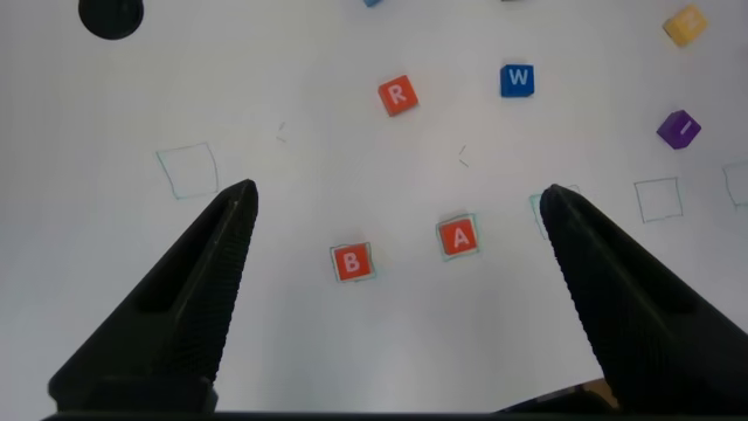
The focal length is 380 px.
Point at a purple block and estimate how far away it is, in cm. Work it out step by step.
Pixel: (679, 130)
Opposite edges: (668, 118), (691, 142)
Size in pixels = sqrt((691 - 668)^2 + (142 - 118)^2) = 33 px
Actual size: about 3.5 cm
Distance = focal length * actual size / size in pixels = 380 * 3.5 / 33 = 40.3 cm
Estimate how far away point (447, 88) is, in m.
0.39
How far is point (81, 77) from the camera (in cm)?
35.7
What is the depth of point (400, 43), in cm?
38.8
